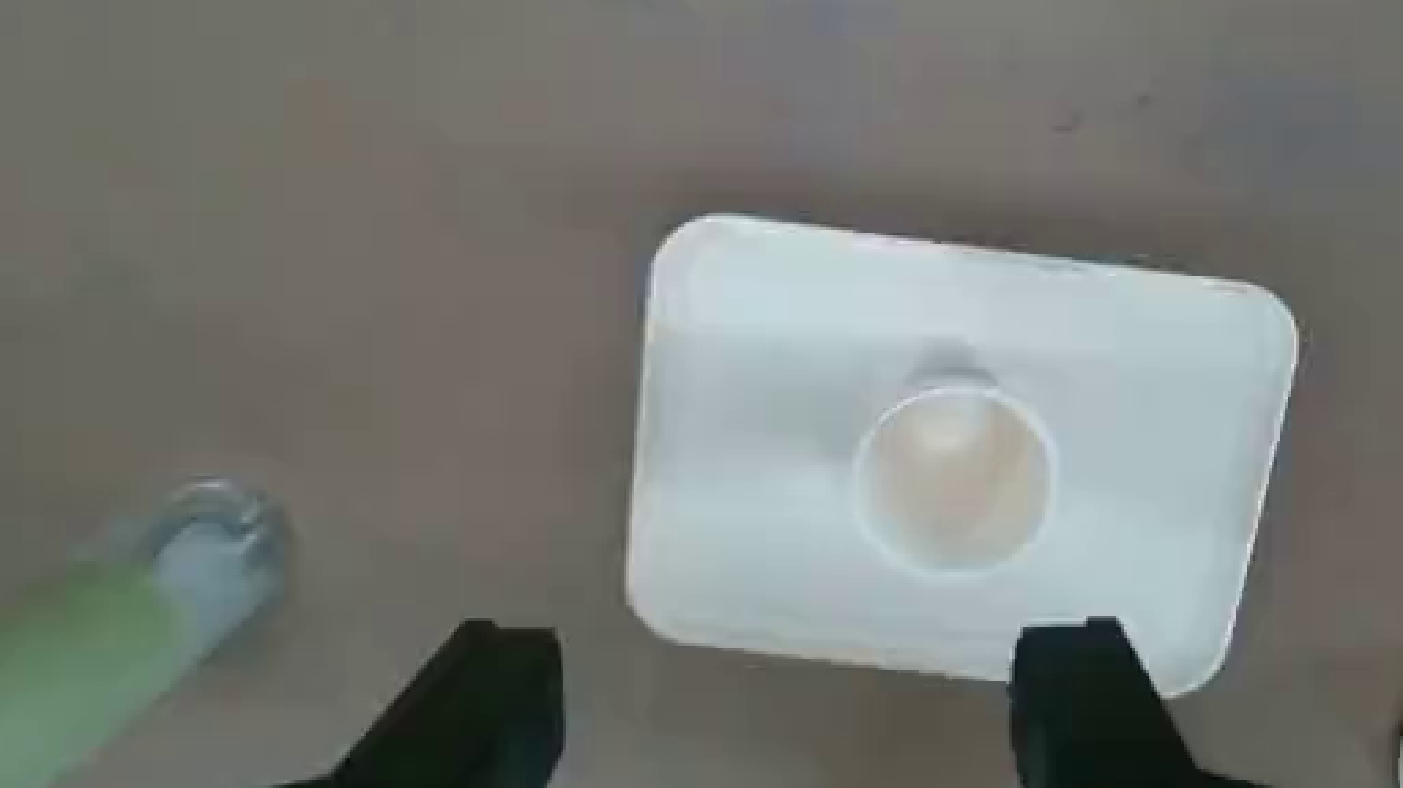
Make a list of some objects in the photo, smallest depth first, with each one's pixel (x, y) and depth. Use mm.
1. white plastic tray: [772, 348], 506 mm
2. white cup: [958, 474], 518 mm

